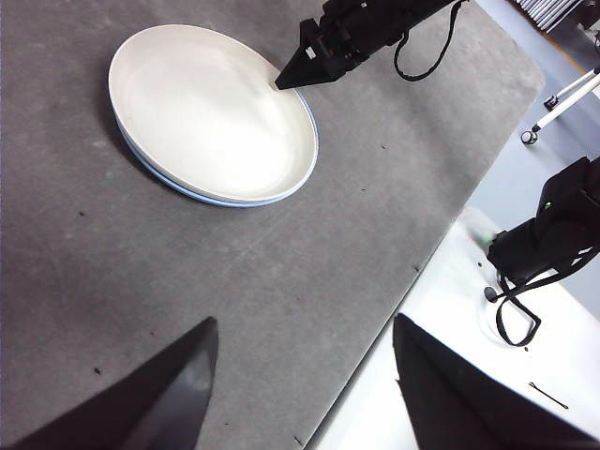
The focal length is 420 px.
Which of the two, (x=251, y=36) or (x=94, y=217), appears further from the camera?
(x=251, y=36)

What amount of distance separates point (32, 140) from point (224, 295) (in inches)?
7.90

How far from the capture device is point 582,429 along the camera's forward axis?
1.574 feet

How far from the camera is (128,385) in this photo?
0.08 metres

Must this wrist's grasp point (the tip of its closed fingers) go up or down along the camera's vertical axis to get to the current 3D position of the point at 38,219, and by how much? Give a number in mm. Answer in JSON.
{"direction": "up", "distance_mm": 34}

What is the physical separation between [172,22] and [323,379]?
1.330 feet

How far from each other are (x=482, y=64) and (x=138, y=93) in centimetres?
60.3

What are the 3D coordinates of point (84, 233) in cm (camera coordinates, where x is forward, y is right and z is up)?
(33.3, -17.3, -0.6)

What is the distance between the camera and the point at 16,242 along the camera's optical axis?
12.14 inches

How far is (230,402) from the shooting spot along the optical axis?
328 mm

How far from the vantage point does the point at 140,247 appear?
0.35 m

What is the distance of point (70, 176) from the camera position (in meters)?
0.35

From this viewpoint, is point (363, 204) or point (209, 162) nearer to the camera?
point (209, 162)

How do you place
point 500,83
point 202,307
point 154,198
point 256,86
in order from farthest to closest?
1. point 500,83
2. point 256,86
3. point 154,198
4. point 202,307

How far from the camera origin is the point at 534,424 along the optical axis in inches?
2.76

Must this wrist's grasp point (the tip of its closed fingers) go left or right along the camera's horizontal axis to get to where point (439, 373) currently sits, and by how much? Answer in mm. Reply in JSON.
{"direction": "right", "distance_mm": 26}

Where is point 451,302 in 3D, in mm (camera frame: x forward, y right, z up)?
(475, 161, -86)

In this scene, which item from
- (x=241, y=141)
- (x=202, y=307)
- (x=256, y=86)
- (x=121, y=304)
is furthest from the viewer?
(x=256, y=86)

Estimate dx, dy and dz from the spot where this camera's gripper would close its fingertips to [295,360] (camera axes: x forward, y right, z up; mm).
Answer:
(243, -11, -86)

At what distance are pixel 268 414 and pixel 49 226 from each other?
22.2cm

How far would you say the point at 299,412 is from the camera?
0.35 metres

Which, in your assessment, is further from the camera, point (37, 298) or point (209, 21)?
point (209, 21)

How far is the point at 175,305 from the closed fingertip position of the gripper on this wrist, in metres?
0.24

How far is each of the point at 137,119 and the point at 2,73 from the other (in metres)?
0.11

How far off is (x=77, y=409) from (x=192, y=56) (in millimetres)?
438

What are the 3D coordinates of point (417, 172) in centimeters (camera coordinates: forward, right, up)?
(54.7, 14.2, 6.8)

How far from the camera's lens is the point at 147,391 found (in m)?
0.08
